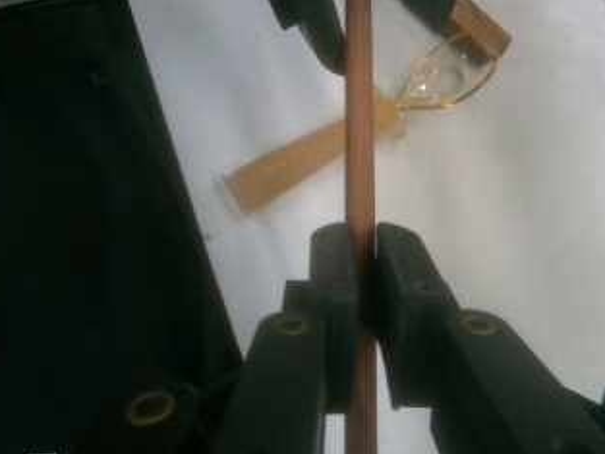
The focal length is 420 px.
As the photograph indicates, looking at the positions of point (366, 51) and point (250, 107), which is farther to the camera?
point (250, 107)

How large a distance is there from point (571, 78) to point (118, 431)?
0.223 m

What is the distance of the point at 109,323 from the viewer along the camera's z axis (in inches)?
7.75

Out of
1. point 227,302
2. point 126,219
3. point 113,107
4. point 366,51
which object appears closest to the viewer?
point 366,51

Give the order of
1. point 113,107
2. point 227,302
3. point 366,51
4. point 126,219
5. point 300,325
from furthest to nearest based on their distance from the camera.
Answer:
1. point 113,107
2. point 126,219
3. point 227,302
4. point 366,51
5. point 300,325

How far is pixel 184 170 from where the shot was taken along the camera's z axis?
0.602 feet

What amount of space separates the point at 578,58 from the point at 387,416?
0.610 ft

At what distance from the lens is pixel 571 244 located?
0.182m

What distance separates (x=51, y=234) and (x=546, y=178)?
0.731ft

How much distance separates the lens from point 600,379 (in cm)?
17.7

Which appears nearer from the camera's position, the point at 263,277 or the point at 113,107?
the point at 263,277

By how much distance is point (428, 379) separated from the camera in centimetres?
7.3

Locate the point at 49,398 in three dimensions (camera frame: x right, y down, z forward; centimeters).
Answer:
(-10.9, 7.4, 18.6)

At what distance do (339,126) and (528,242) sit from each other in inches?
3.89

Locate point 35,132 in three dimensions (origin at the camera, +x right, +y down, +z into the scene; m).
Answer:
(-0.128, -0.045, 0.207)

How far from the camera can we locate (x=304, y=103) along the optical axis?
187 mm

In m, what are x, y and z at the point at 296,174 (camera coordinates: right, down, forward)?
(-0.002, -0.021, 0.169)

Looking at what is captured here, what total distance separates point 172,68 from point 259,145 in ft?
0.170

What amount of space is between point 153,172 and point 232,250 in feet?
0.219

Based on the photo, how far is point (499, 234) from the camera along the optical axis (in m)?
0.182

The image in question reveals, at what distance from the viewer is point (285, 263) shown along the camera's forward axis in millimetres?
180

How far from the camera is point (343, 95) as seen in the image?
0.614ft

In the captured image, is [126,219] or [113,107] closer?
[126,219]
